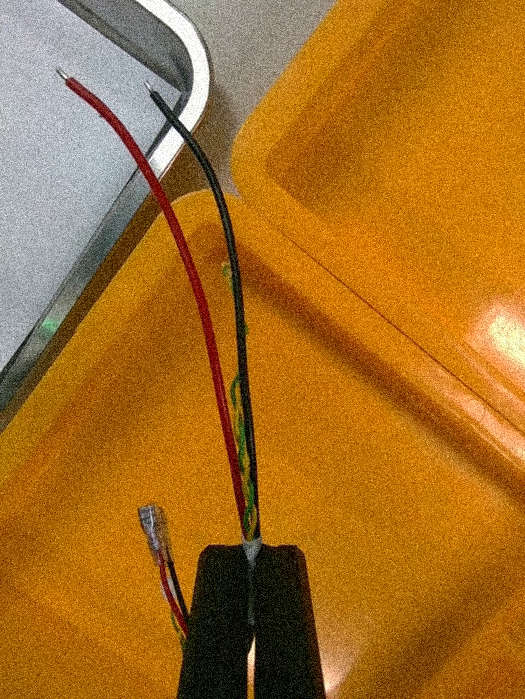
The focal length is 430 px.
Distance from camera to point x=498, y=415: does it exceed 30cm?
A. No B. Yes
A
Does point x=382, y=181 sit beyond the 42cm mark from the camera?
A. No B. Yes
A
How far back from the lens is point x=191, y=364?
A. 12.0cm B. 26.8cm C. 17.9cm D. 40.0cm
B
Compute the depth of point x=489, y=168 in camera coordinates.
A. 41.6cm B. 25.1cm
B
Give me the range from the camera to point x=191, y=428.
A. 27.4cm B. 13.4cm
A
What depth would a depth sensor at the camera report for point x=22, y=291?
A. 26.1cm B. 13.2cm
A
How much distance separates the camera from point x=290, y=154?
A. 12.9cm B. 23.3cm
B
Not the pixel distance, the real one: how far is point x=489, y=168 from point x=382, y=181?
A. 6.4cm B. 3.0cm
A
